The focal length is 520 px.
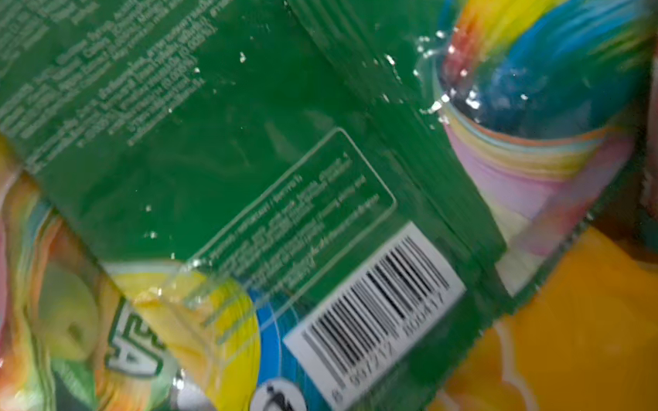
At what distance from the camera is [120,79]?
0.321ft

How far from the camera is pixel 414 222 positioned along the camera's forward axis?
4.33 inches

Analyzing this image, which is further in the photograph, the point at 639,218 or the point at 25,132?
the point at 639,218

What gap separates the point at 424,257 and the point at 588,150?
1.68 inches

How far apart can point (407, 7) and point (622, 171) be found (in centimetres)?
6.2

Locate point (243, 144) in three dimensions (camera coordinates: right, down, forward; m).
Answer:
(-0.017, -0.012, 0.102)

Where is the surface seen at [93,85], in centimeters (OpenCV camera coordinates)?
(-4.5, -2.2, 9.8)

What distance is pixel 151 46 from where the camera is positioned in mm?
97

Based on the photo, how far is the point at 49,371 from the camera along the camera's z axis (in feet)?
0.38

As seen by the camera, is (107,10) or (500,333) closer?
(107,10)

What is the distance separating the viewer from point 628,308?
0.12 metres

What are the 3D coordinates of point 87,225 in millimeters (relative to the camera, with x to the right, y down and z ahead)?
(-48, 3, 104)

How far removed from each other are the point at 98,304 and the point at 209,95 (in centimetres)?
4.7

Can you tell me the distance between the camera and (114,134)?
0.10 m

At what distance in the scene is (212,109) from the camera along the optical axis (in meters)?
0.10

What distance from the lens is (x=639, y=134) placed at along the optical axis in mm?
117

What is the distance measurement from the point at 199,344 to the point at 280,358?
17 millimetres

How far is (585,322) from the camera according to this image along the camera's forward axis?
0.384 ft

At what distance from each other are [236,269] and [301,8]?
50 mm

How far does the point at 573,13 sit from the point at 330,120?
0.05m
